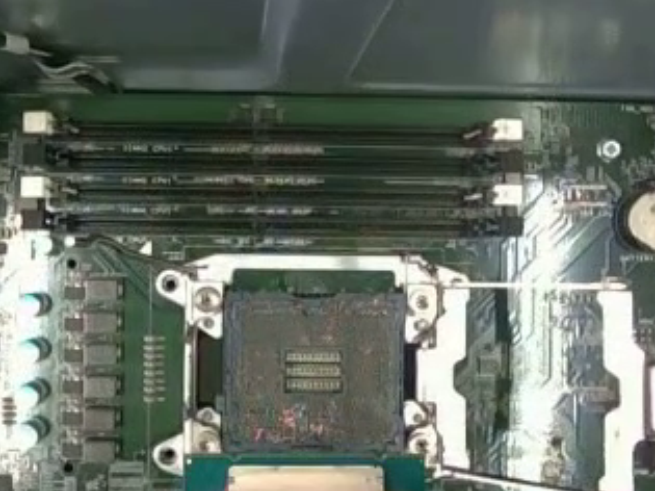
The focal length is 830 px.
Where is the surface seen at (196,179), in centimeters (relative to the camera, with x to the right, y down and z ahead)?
(-4.3, -2.2, 26.9)

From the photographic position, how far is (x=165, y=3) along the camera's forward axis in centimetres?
18.3

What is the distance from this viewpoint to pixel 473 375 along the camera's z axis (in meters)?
0.28

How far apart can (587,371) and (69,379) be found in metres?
0.17

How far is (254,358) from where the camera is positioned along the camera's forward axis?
0.879 ft

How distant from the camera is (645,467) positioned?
0.931 ft

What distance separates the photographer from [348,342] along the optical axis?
0.27 metres

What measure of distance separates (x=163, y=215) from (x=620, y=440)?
15.3cm

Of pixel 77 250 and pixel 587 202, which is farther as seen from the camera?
pixel 587 202

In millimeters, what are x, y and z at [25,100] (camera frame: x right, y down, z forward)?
(-100, -48, 265)

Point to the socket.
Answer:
(308, 360)

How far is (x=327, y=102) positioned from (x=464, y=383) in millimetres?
104

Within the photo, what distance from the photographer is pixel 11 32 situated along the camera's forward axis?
21.5 cm

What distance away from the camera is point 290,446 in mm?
268

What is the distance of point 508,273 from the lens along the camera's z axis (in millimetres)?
281

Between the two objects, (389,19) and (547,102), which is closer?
(389,19)

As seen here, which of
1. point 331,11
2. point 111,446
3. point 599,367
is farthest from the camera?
point 599,367

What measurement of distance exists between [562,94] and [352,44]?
92mm
